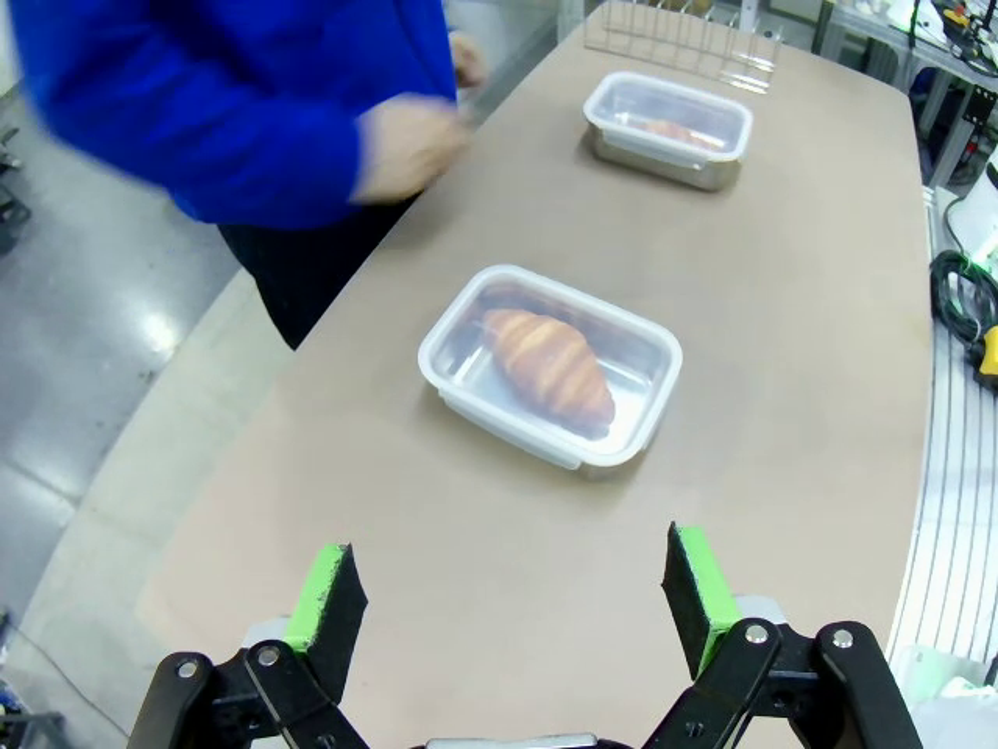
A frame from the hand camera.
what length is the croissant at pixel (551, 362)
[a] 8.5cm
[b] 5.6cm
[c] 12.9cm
c

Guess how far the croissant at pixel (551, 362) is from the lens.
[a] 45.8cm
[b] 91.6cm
a

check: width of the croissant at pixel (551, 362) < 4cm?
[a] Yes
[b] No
b

